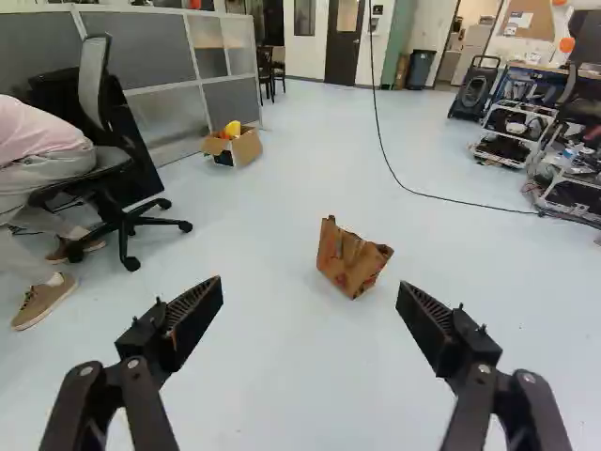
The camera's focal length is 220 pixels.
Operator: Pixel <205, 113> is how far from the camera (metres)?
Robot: Pixel <205, 113> sits about 2.329 metres away.
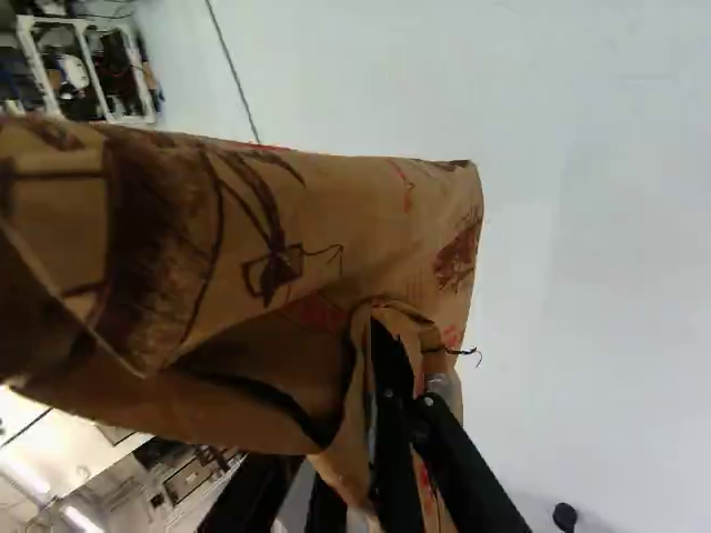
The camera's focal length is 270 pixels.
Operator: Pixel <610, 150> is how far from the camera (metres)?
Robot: Pixel <610, 150> sits about 0.471 metres away.
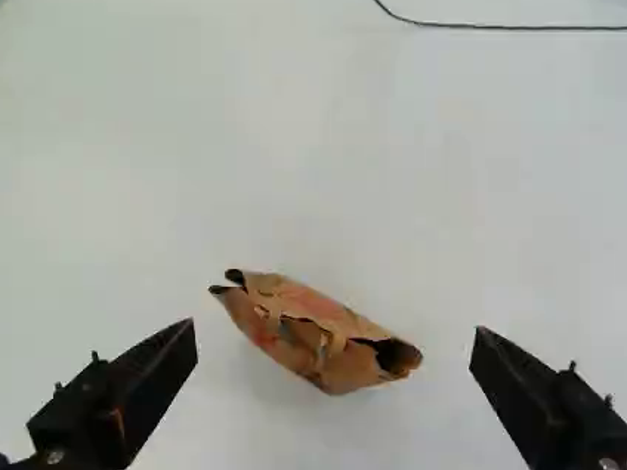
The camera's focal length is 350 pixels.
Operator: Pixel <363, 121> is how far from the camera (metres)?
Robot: Pixel <363, 121> sits about 1.124 metres away.
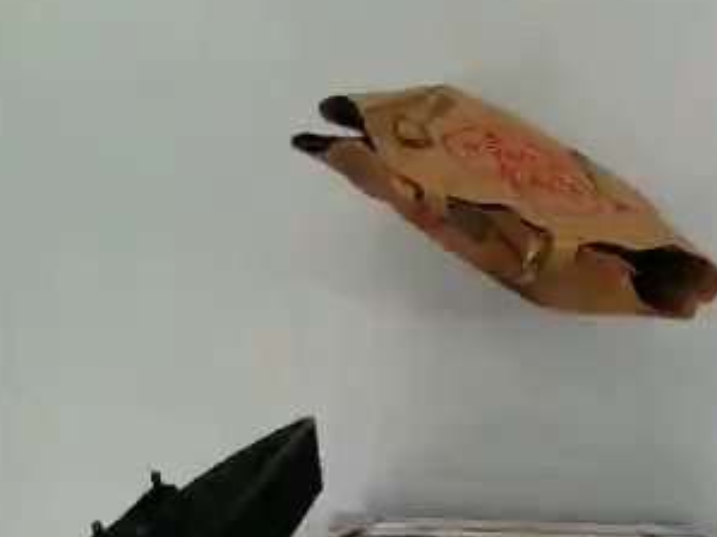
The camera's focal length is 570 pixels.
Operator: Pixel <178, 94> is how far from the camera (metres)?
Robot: Pixel <178, 94> sits about 0.864 metres away.
